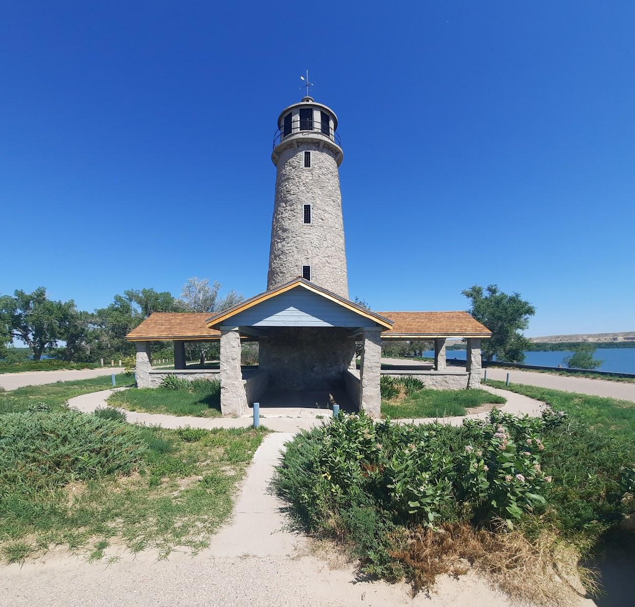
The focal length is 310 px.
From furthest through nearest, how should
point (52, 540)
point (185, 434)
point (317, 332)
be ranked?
point (317, 332), point (185, 434), point (52, 540)

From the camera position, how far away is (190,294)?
39295 millimetres

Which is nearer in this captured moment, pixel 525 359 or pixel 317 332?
pixel 317 332

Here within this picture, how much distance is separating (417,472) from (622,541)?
266 centimetres

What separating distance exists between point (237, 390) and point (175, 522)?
19.6ft

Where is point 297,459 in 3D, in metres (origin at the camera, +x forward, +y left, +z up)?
(5.96, 0.38, -2.87)

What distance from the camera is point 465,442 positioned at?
5.83 m

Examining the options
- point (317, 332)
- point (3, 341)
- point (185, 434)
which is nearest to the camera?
point (185, 434)

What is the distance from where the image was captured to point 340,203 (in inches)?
646

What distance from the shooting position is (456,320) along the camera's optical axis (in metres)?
16.9

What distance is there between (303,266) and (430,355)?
7021 cm

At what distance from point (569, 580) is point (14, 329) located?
5931cm

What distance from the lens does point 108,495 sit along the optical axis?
5.40m

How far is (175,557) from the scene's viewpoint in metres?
4.02

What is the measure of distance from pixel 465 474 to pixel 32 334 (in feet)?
187

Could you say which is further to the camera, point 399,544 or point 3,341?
point 3,341

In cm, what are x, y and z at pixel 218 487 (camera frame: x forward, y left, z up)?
(579, 179, -330)

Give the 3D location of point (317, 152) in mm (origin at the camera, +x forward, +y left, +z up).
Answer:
(15628, 4, 7782)

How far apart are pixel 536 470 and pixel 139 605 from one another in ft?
15.8

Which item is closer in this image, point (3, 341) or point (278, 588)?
point (278, 588)

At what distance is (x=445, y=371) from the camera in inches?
648

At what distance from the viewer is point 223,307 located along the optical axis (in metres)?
38.4

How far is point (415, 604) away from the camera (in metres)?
3.35
